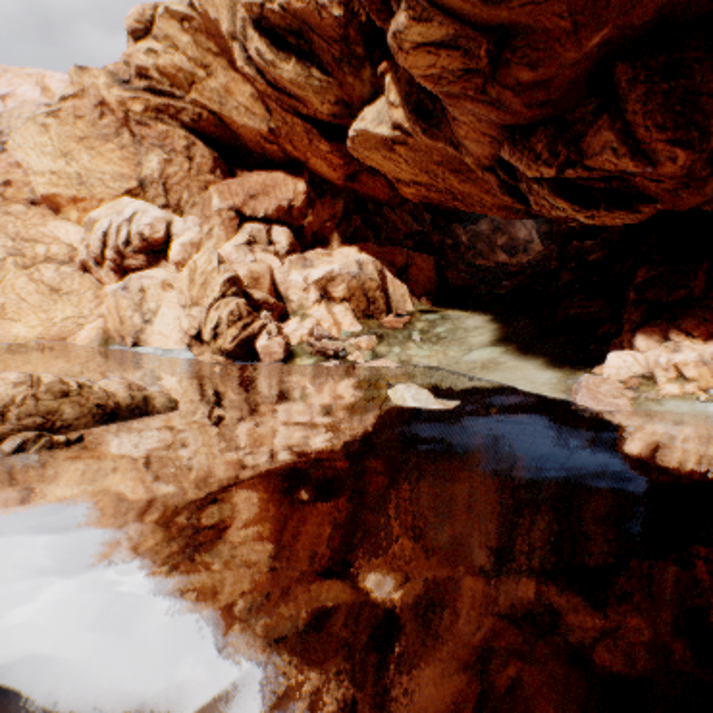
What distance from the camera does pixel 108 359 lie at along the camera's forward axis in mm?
48624

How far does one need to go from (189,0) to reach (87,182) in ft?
75.8

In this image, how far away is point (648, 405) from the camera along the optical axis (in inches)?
1257

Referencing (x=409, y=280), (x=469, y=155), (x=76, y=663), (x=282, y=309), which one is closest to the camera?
(x=76, y=663)

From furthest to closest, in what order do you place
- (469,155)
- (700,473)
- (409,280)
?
(409,280), (469,155), (700,473)

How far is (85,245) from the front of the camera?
6531 cm

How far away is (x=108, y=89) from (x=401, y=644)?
67.4 meters

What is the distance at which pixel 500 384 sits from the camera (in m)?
38.6

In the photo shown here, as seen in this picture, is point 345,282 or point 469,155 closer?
point 469,155

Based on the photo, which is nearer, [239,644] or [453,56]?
[239,644]

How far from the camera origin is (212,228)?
5513 cm

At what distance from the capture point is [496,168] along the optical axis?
124 ft

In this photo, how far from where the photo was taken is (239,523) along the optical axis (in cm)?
1759

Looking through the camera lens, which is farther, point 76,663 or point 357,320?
point 357,320

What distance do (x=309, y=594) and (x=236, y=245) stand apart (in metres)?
44.1

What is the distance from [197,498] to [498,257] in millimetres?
61246

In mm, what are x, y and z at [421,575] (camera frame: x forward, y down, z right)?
(14357, 5107, 1546)

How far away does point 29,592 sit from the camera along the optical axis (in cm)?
1398

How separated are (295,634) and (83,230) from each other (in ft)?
223

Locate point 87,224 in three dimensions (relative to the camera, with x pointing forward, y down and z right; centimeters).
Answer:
(6535, -1355, -2730)

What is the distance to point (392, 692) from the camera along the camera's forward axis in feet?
34.3

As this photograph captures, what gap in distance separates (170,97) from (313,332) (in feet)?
97.2

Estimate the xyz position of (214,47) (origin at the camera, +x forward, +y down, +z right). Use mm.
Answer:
(55986, -27609, -12448)
